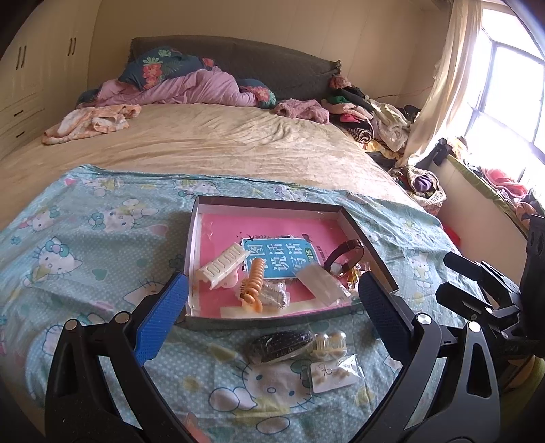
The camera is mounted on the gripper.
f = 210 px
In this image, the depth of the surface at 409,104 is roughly 6 ft.
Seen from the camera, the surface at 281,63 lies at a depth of 5 ft.
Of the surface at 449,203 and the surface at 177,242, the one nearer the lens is the surface at 177,242.
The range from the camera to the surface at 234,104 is 4 ft.
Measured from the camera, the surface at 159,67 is 3 ft away.
